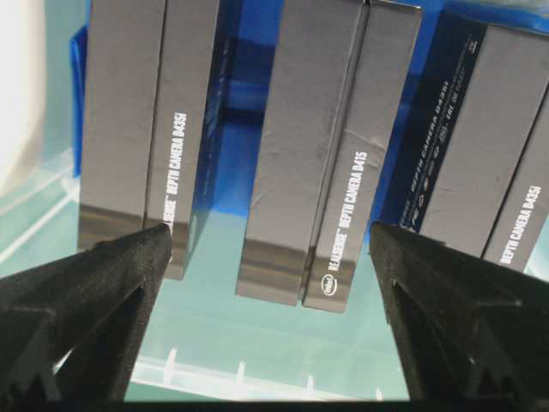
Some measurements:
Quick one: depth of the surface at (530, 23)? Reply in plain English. The depth of the surface at (530, 23) is 0.286 meters.
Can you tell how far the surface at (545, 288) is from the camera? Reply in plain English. The camera sees the surface at (545, 288) at a depth of 0.098 meters.
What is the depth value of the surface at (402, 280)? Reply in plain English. The range from the camera to the surface at (402, 280) is 0.132 meters.
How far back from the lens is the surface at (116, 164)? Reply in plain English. Along the camera's viewing axis, the surface at (116, 164) is 0.251 meters out.
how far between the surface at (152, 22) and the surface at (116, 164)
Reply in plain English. Measured point to point, the surface at (152, 22) and the surface at (116, 164) are 0.064 meters apart.
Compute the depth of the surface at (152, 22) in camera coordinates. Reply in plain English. The camera depth at the surface at (152, 22) is 0.225 meters.
